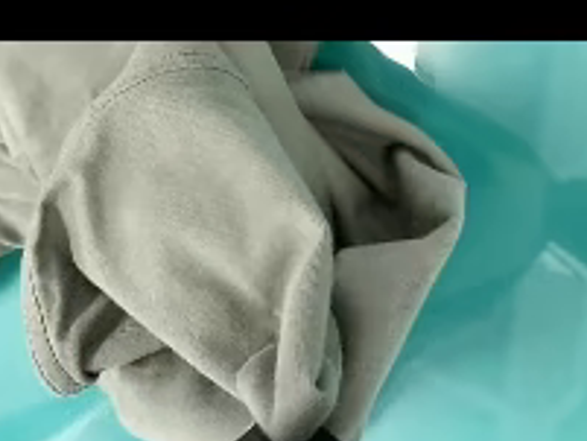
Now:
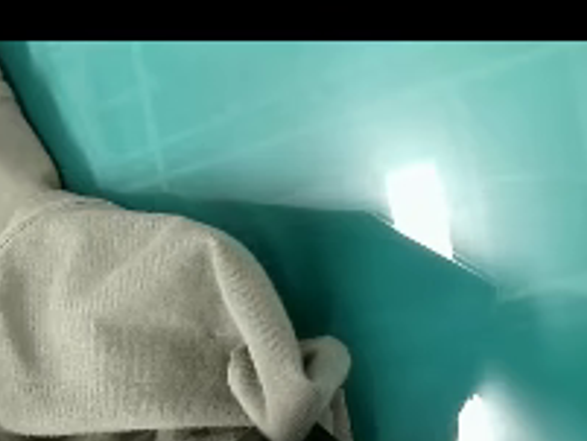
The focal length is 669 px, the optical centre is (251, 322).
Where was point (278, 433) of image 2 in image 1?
moved
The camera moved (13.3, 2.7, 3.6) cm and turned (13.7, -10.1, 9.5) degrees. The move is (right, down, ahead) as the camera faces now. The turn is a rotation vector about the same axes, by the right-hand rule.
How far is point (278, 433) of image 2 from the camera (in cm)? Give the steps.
Same point in image 1: it moved, so can't triangulate
Depth ≈ 16.5 cm
